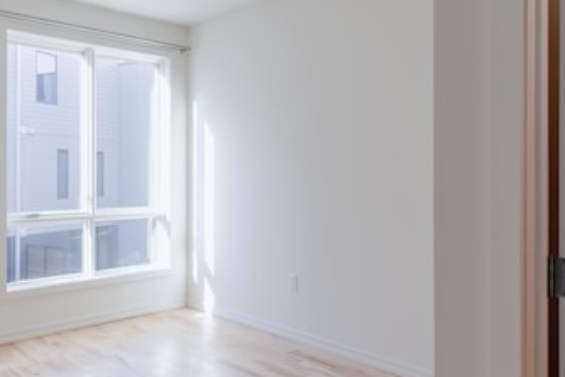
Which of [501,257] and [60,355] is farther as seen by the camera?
[60,355]

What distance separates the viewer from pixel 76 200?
14.2ft

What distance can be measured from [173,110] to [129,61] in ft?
1.93

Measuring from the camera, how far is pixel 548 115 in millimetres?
1275

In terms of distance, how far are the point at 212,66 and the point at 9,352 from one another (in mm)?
2841

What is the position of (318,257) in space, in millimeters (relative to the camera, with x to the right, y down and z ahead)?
(260, 511, 3795)

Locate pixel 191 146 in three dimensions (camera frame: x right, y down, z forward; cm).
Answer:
(-88, -40, 490)

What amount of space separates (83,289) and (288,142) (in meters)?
2.10

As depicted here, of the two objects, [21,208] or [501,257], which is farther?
[21,208]

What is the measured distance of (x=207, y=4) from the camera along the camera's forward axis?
4.25 meters

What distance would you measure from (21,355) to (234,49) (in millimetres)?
2910

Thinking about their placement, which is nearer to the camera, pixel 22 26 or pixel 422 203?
pixel 422 203

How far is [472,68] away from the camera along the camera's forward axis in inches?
50.3

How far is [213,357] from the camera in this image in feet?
11.7

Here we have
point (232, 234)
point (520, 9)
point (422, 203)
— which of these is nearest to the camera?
point (520, 9)

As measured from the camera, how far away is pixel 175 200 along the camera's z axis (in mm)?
4855

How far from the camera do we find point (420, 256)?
3.21m

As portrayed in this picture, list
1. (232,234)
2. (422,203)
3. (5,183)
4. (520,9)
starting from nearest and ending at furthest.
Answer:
(520,9) < (422,203) < (5,183) < (232,234)

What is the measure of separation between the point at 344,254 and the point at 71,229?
2.32m

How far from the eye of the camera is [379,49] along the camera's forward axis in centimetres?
339

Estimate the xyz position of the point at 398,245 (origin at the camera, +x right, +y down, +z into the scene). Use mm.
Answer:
(731, 368, 3318)

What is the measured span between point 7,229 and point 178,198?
1539 mm

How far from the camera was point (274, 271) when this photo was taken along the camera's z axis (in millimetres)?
4103
